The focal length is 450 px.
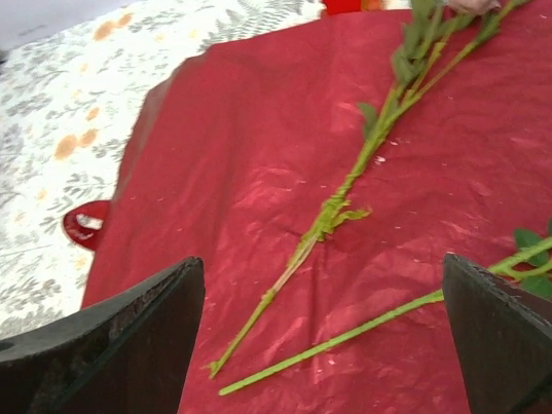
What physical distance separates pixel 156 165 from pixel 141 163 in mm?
24

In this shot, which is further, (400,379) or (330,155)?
(330,155)

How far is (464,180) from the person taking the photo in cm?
31.5

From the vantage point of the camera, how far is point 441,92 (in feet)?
1.164

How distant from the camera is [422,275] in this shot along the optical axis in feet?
0.986

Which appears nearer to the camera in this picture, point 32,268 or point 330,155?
point 330,155

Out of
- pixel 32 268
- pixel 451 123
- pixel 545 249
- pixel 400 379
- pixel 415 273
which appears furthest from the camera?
pixel 32 268

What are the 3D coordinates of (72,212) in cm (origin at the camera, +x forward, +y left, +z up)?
(49.9, 21.5, -0.6)

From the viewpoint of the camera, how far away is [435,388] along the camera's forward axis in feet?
0.880

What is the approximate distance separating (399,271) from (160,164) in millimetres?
272

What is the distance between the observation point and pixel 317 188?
37.2 centimetres

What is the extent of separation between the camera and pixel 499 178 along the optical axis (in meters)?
0.303

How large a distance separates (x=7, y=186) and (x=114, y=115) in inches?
7.36

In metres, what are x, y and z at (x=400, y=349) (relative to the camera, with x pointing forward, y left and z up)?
(0.288, -0.083, -0.096)

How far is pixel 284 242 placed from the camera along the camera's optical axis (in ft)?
1.194

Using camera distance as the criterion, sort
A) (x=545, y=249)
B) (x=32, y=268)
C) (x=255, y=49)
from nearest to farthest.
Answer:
(x=545, y=249)
(x=255, y=49)
(x=32, y=268)

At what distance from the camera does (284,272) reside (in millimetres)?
349

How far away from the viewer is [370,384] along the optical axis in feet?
0.951

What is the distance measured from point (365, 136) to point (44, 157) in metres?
0.452

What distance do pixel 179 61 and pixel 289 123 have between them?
0.227 meters

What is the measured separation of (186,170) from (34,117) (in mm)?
354

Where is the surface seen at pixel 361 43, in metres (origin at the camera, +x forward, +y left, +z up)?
(0.400, -0.078, 0.149)

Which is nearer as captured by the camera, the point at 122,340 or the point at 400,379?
the point at 122,340
